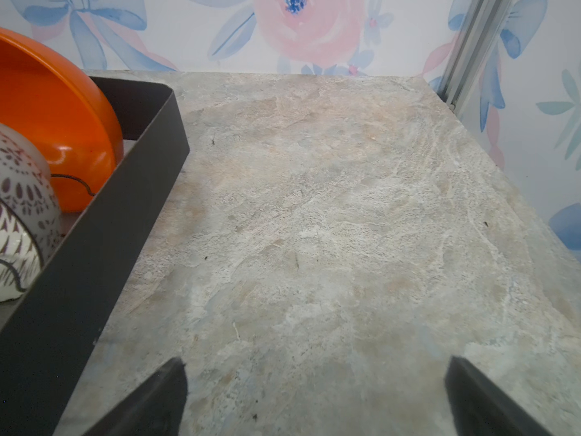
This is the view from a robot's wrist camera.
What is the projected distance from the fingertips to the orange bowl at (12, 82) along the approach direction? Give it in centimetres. The orange bowl at (12, 82): 12.9 cm.
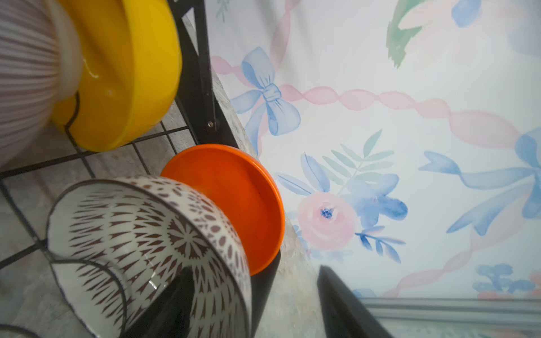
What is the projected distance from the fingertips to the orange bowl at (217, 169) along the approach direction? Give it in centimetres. The orange bowl at (217, 169): 7.5 cm.
